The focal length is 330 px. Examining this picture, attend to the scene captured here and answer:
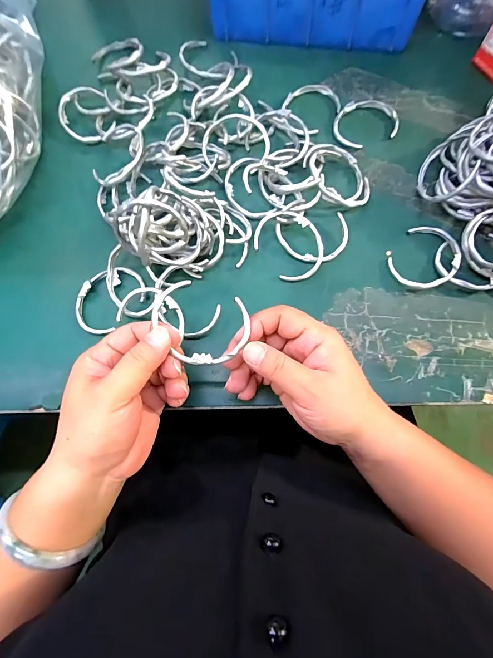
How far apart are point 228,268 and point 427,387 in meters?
0.203

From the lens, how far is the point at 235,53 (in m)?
0.382

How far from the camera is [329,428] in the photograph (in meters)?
0.222

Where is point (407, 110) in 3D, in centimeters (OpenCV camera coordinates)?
(17.2, -23.3, 35.7)

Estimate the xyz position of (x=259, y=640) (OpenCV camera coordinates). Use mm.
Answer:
(5, 130, 139)

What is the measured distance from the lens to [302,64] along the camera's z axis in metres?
0.378

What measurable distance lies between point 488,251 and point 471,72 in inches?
8.74

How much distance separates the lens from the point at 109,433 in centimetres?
19.8

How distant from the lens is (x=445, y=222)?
32.1cm

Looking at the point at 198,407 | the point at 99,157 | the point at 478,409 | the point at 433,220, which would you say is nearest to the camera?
the point at 198,407

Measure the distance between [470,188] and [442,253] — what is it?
5.7 centimetres

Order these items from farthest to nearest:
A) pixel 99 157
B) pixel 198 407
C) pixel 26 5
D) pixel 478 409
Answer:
pixel 478 409
pixel 26 5
pixel 99 157
pixel 198 407

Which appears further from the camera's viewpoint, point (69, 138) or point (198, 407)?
point (69, 138)

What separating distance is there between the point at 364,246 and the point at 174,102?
265mm

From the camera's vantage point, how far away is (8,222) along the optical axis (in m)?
0.332

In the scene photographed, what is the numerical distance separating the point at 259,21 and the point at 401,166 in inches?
8.89

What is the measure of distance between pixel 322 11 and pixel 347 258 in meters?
0.268

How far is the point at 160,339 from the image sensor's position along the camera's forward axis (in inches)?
8.60

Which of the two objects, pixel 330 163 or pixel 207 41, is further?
pixel 207 41

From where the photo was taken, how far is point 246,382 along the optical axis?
25.5 cm

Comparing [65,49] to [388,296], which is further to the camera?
[65,49]

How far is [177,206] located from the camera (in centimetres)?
30.6

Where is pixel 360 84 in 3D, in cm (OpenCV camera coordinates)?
(12.5, -26.8, 36.7)
